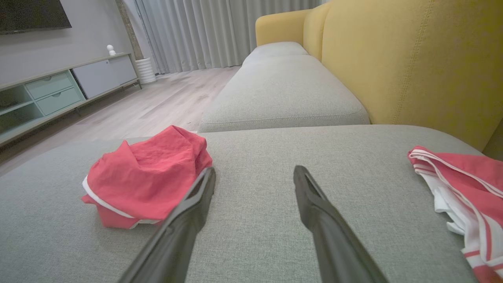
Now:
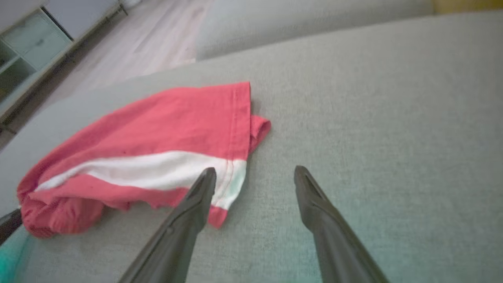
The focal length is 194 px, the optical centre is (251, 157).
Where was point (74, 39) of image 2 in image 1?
[88, 97]
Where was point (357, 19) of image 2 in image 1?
[317, 121]
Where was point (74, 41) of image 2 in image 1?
[87, 99]
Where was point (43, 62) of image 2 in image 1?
[52, 110]
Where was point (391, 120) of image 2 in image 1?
[323, 179]
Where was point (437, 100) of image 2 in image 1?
[351, 171]
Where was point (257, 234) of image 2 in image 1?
[231, 241]
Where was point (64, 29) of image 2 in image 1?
[82, 89]
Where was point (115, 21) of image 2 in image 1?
[129, 91]
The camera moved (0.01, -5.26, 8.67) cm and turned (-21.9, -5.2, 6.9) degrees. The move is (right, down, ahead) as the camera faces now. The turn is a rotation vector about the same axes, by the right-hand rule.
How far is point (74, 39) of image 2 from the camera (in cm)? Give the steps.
Same point in image 1: (88, 97)
Lens distortion: too large to triangulate
Depth ~ 169.9 cm
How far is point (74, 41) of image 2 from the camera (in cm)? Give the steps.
Same point in image 1: (87, 99)
Lens distortion: too large to triangulate
Depth ~ 170.8 cm
